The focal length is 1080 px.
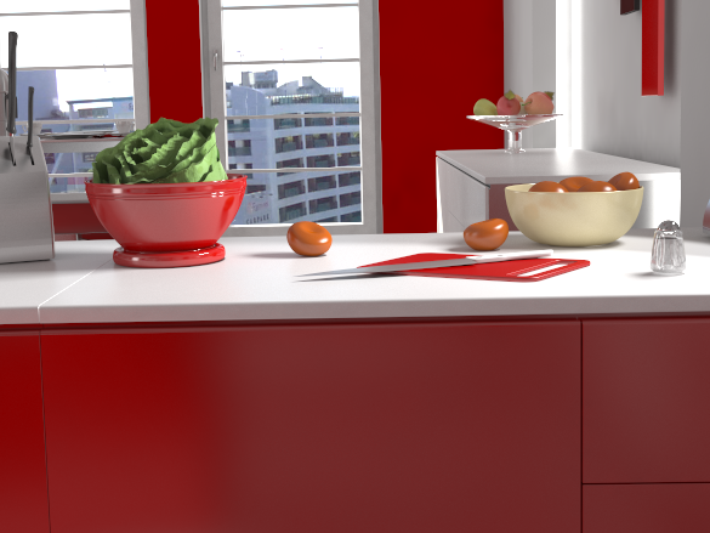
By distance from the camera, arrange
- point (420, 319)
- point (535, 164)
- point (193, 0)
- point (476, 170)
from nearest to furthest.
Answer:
point (420, 319) → point (476, 170) → point (535, 164) → point (193, 0)

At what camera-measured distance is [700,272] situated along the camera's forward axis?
133cm

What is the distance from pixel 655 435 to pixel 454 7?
4988 mm

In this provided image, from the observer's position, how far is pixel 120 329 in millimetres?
1197

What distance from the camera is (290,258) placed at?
1.53 metres

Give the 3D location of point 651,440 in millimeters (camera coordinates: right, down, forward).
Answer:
(327, 191, 1214)

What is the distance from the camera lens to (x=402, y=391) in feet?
3.96

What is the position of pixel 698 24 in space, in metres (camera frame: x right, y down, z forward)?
(0.84, -0.59, 2.63)

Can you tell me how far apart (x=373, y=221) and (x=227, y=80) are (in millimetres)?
1163

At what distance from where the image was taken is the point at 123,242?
4.83ft

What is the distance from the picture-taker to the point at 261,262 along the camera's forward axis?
1.49 meters

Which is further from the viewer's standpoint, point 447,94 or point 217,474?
point 447,94

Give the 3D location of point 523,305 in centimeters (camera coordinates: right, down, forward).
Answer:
(18, 4, 119)

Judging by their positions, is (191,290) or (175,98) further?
(175,98)

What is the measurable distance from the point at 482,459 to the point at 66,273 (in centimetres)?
60

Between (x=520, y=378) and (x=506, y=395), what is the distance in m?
0.02

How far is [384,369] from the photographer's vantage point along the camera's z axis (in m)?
1.20

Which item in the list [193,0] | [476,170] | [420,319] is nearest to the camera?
[420,319]

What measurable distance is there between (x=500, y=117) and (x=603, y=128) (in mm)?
526

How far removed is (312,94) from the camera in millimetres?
6115

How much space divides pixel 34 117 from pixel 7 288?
5.10 meters

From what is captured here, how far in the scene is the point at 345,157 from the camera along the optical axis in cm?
617

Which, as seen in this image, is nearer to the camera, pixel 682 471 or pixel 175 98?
pixel 682 471
